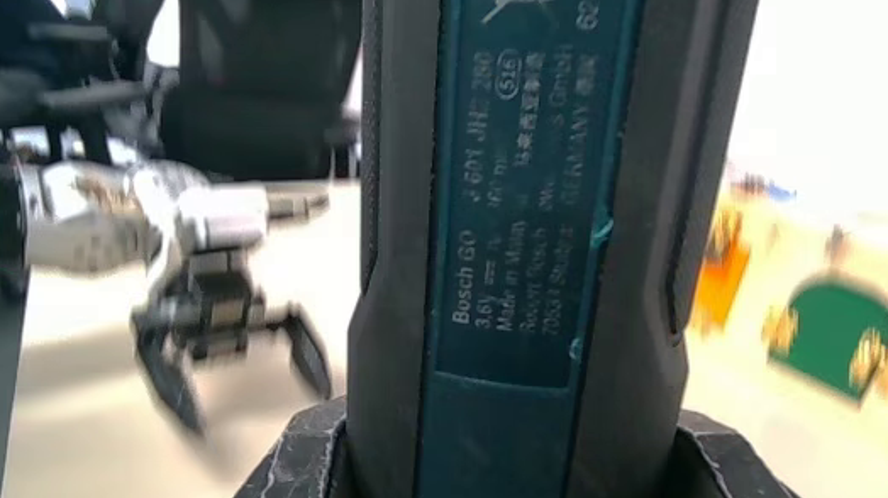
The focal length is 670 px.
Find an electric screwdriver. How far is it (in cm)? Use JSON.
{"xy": [555, 78], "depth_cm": 5.6}
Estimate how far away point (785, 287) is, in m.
0.467
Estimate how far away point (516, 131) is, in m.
0.057
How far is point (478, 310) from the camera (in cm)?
6.1
